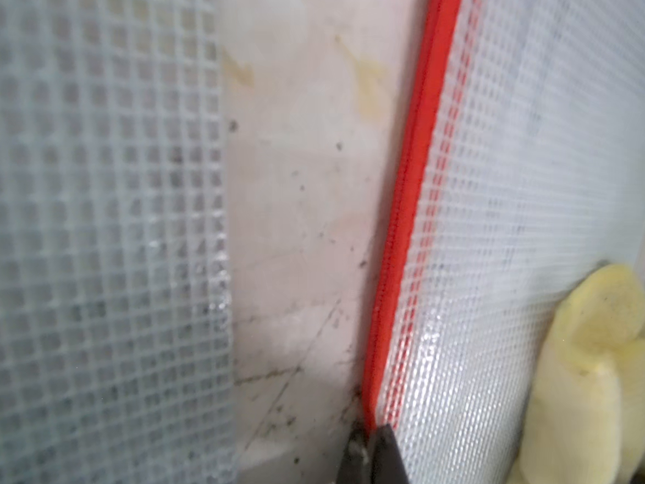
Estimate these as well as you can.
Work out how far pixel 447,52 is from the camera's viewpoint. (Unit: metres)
Approximately 0.072 metres
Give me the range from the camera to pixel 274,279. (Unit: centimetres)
Approximately 6.8 centimetres
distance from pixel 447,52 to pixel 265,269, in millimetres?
Approximately 53 millimetres
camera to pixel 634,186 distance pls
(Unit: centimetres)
Approximately 13.5 centimetres
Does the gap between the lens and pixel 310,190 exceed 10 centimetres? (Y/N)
N
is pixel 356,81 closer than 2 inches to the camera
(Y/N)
N
